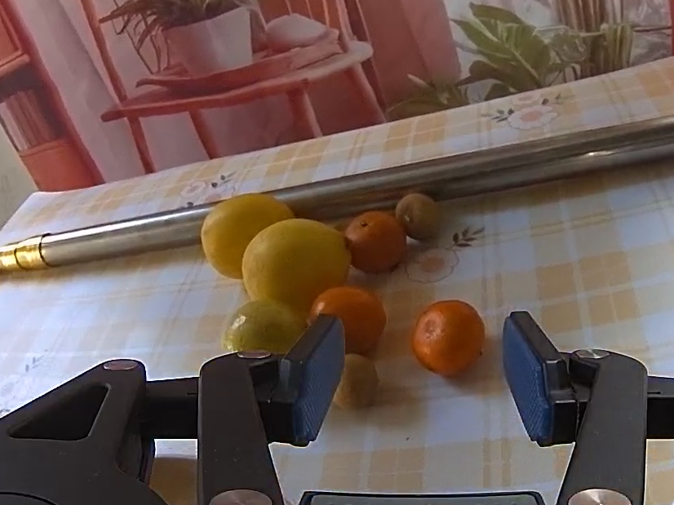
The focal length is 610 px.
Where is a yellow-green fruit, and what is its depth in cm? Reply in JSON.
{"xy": [238, 219], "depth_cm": 36.5}
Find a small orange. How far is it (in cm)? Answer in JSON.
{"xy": [447, 333], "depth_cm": 27.2}
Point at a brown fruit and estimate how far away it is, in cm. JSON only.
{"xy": [419, 215], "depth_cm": 36.3}
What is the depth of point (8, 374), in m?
0.366
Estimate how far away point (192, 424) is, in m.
0.087
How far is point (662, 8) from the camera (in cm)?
69.3
